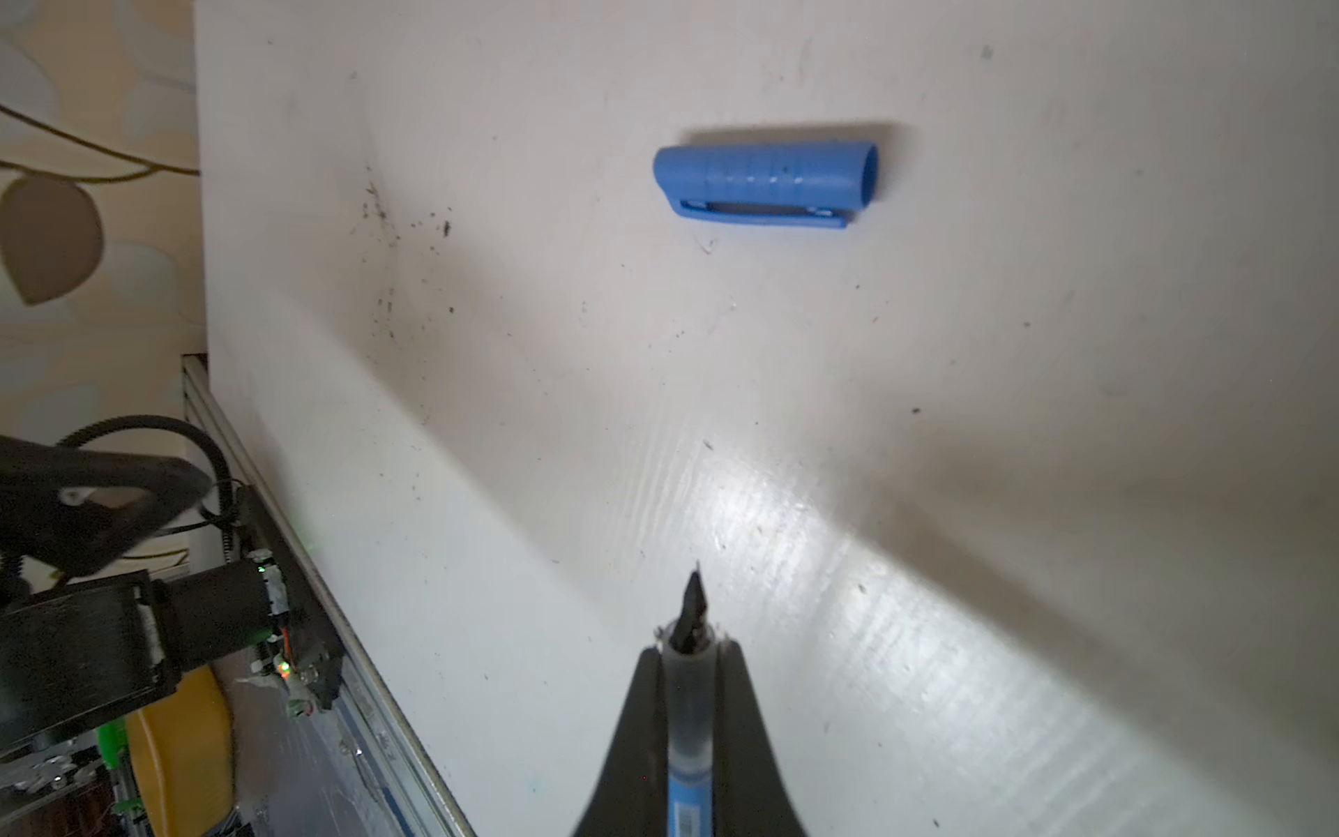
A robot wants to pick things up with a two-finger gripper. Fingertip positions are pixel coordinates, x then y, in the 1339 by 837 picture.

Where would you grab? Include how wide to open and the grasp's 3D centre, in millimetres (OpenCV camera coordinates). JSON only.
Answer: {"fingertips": [[636, 201], [946, 176]], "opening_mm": 83, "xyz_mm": [19, -51, 119]}

